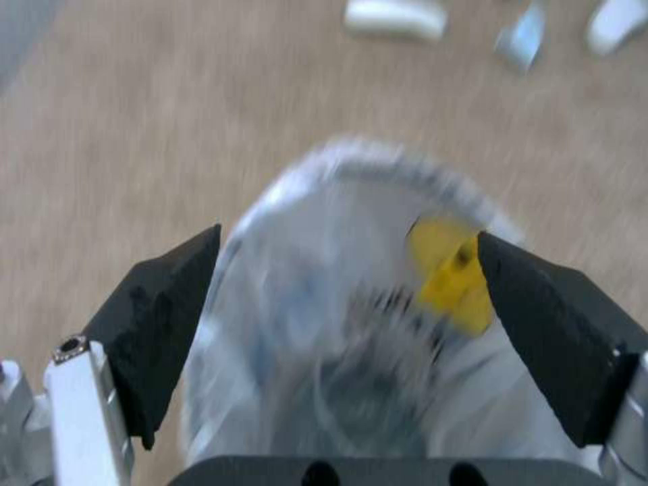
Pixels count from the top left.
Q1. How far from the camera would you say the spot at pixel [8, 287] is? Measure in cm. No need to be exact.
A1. Close to 51 cm.

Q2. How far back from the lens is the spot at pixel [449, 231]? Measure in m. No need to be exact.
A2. Roughly 0.29 m from the viewpoint.

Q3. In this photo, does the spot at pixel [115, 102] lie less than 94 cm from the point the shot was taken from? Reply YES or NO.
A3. YES

